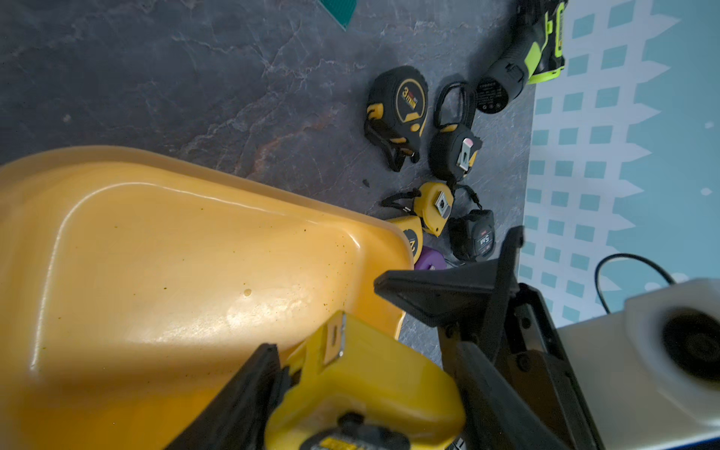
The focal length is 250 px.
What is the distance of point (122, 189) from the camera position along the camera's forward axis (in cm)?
15.2

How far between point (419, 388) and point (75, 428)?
0.200 m

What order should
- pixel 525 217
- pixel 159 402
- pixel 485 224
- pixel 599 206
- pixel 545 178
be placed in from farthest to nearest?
pixel 525 217 > pixel 545 178 > pixel 599 206 > pixel 485 224 > pixel 159 402

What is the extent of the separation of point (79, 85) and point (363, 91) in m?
0.196

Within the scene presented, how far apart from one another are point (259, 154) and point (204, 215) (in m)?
0.058

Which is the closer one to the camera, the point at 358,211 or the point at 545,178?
the point at 358,211

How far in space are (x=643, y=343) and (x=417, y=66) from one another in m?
0.281

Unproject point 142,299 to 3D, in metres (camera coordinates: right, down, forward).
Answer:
(-0.144, 0.049, 0.165)

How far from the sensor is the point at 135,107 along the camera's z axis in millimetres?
150

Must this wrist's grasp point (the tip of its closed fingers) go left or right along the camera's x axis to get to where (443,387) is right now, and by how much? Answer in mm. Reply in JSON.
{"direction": "right", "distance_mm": 22}

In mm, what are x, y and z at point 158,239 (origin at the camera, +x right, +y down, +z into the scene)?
(-134, 13, 166)

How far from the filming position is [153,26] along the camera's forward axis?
0.489 ft

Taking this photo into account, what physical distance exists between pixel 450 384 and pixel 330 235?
0.180 m

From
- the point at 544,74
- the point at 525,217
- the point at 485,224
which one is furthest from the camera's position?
the point at 525,217

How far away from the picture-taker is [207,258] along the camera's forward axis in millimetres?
185

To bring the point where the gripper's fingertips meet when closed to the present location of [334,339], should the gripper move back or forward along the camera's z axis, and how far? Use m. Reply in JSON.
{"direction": "back", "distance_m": 0.023}

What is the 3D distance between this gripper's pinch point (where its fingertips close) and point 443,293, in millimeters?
66

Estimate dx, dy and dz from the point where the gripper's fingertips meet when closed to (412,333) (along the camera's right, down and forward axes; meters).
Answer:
(0.072, 0.102, 0.263)

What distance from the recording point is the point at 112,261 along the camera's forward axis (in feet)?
0.503

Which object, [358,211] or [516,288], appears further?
[358,211]

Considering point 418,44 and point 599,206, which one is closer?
point 418,44

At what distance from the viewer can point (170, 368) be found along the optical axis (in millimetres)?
181

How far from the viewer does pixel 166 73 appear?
0.512 ft

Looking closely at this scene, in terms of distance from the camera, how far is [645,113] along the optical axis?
1.403 feet

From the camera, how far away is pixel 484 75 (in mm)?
325

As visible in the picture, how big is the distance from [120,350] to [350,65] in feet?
0.876

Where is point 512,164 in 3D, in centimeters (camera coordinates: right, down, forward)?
(28.1, -9.7, 46.9)
